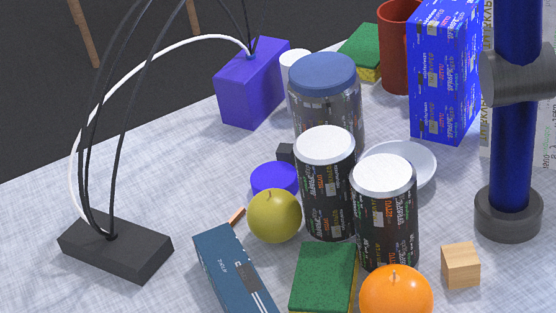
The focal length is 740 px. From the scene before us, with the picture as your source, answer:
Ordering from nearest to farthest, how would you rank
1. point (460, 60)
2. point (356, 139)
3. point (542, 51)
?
point (542, 51) → point (460, 60) → point (356, 139)

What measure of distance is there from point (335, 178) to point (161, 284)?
0.230 metres

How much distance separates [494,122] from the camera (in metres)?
0.727

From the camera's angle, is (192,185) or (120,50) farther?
(192,185)

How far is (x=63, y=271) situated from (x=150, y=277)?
0.362ft

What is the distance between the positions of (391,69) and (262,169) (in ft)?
0.788

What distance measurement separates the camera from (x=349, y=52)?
3.564ft

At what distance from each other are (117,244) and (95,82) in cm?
18.5

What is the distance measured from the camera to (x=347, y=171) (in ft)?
2.535

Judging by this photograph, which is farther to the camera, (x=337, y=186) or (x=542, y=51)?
(x=337, y=186)

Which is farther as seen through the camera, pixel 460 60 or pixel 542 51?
pixel 460 60

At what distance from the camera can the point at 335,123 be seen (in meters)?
0.894

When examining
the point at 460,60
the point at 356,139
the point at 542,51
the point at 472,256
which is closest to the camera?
the point at 542,51

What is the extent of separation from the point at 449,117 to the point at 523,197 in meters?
0.170

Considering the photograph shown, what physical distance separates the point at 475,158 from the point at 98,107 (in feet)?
1.517

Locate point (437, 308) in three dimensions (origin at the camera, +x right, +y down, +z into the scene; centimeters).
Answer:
(15.9, 15.3, 74.3)

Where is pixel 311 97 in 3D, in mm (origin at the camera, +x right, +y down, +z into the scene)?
(39, -69, 878)

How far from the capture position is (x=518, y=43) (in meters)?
0.661

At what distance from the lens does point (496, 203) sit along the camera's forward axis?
78.2 cm

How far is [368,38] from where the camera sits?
111.0 cm

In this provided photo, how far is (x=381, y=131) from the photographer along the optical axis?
3.203ft

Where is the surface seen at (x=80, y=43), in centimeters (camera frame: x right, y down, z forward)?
(-74.6, -42.5, 280.0)

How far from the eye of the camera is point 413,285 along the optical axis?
2.267 feet
